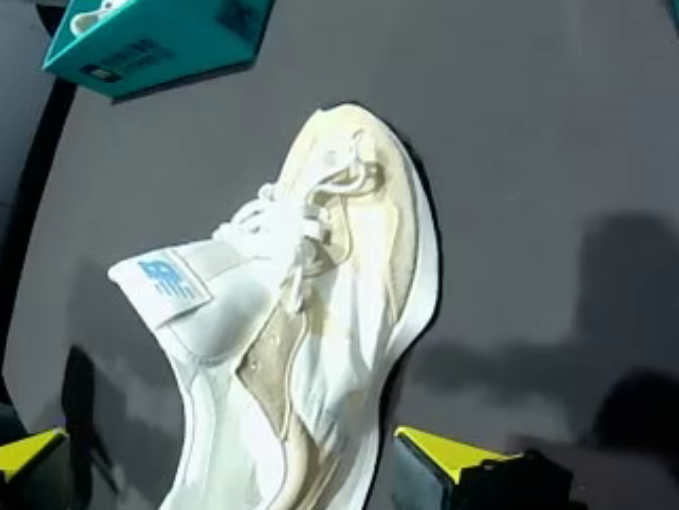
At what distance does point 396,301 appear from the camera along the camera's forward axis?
0.248 m

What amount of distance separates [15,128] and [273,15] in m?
2.260

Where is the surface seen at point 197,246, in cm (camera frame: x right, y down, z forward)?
(-6.8, -0.4, 21.0)

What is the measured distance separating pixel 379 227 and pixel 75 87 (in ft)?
8.594

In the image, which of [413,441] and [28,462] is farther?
[413,441]

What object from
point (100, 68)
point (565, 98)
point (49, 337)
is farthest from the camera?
point (49, 337)

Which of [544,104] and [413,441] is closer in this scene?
[413,441]

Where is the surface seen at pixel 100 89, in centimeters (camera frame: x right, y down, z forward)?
(-36.5, -27.2, 60.7)

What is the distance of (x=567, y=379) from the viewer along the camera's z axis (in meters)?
0.213

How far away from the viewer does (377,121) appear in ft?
0.877

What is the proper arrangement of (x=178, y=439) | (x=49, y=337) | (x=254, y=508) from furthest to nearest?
(x=49, y=337), (x=178, y=439), (x=254, y=508)

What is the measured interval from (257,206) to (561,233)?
17.6 centimetres

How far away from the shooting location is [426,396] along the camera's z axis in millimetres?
259

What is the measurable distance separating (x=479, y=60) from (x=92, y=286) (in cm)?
54.8

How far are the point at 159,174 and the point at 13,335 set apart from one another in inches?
23.59

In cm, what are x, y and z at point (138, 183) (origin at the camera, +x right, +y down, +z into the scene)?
(-25.3, -9.5, 52.8)

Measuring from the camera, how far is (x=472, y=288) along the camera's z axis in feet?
0.851

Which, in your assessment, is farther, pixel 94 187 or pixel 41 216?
pixel 41 216

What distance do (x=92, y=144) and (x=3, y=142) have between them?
1.848 metres

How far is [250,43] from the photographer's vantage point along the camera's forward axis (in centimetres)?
42.7

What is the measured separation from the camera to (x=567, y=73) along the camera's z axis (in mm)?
245

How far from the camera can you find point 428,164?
29.5cm

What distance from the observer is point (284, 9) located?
1.401 ft
